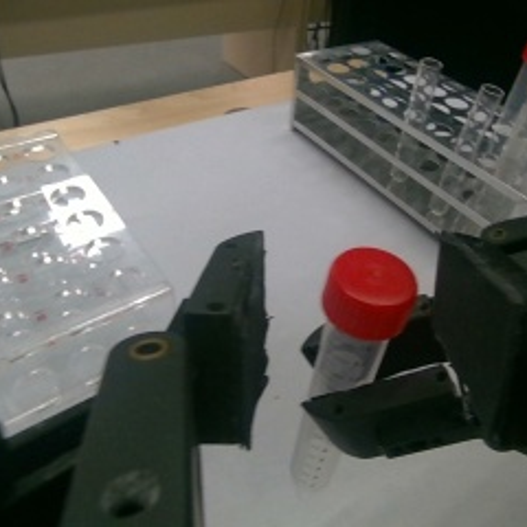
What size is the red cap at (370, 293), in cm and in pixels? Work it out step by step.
Real size ≈ 1.9 cm
Edge pixels: (329, 280), (412, 307)
Size in pixels = √((412 − 329)² + (307 − 280)²) = 87 px
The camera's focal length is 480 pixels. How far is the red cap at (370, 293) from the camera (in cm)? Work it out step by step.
Depth = focal length × real size / size in pixels = 480 × 1.9 / 87 = 10.5 cm
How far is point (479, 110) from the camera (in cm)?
30.7
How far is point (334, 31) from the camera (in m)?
1.497
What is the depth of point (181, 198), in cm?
36.8
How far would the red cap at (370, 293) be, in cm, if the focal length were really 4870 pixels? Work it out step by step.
Depth = focal length × real size / size in pixels = 4870 × 1.9 / 87 = 106.4 cm
